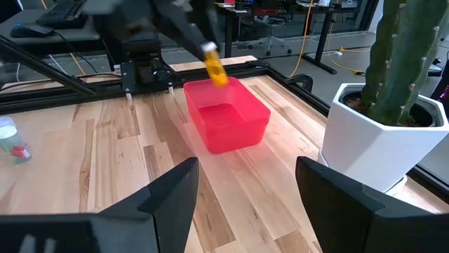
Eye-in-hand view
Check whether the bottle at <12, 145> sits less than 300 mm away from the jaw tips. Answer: no
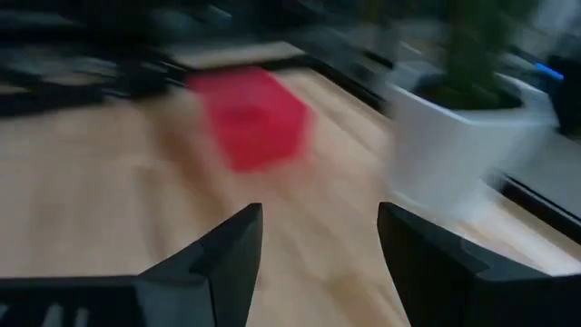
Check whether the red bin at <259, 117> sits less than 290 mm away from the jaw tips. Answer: no
